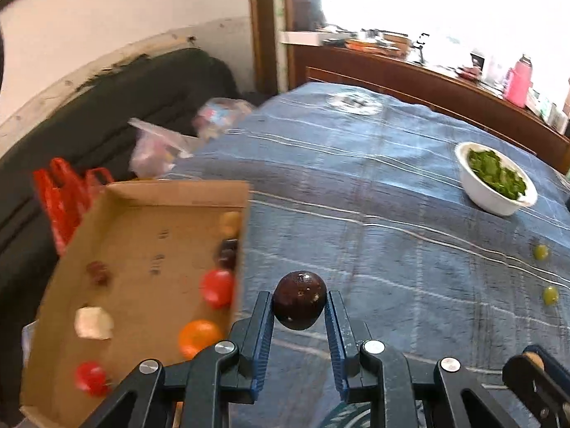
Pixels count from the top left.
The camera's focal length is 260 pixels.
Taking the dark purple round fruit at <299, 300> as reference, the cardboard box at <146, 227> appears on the left side in the photo.
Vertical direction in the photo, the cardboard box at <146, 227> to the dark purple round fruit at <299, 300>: down.
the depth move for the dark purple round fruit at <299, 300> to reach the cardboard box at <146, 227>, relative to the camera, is farther
